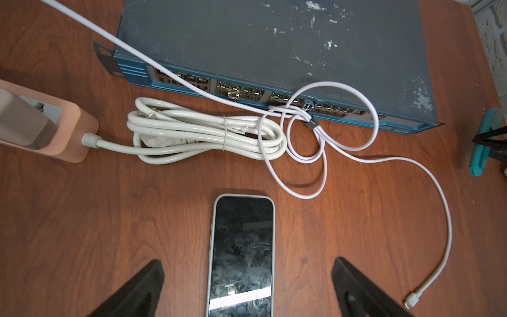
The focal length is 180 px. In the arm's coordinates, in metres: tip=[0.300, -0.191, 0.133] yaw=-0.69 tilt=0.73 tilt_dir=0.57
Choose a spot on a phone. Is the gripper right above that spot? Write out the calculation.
Phone: at (242, 241)
Spot straight below the gripper: (223, 233)
Gap right in the image ≈ 0.021 m
Gap up in the image ≈ -0.008 m
Image right, in the arm's axes = (cos(yaw), sin(yaw)) = (cos(-0.69), sin(-0.69)) = (0.771, -0.637)
Image up, in the arm's axes = (-sin(yaw), cos(yaw)) = (0.637, 0.771)
Move = gap right × image right + gap up × image up = 0.021 × (0.771, -0.637) + (-0.008) × (0.637, 0.771) = (0.011, -0.020) m
Target = tip + move = (0.300, -0.191) + (0.011, -0.020) = (0.311, -0.211) m
Length of the move = √(0.011² + (-0.020)²) = 0.023 m
Lined up (within 0.02 m)? 0.023 ≥ 0.02, so no
